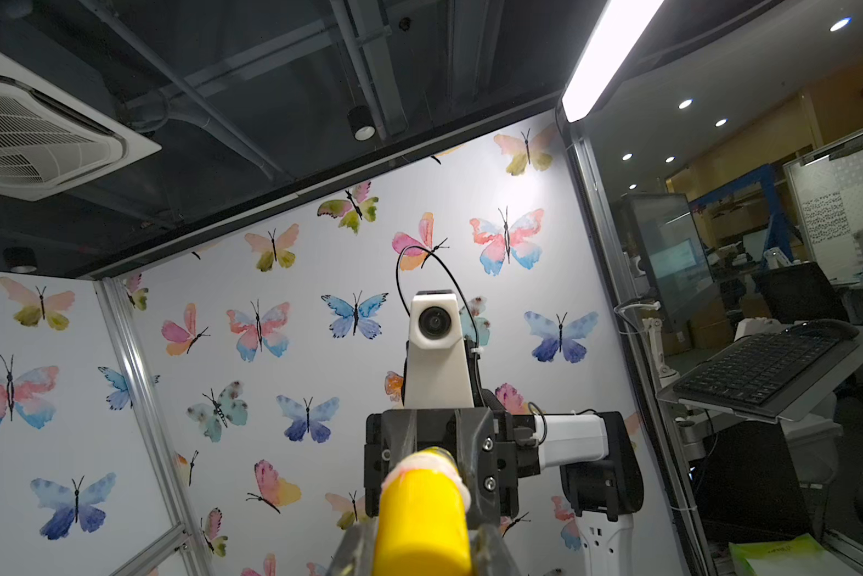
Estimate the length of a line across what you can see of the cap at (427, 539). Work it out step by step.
True span ~ 2.1 cm
Endpoints: (376, 537), (469, 542)
Apparent span = sqrt((469 - 376)**2 + (542 - 537)**2) = 93 px
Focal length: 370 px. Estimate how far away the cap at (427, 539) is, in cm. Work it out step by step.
Depth = focal length * true span / apparent span = 370 * 2.1 / 93 = 8.4 cm
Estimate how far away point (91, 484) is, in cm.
68.5
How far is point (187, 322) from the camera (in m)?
0.816
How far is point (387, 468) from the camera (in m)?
0.218
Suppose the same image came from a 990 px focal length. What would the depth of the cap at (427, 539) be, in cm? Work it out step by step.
Depth = focal length * true span / apparent span = 990 * 2.1 / 93 = 22.4 cm
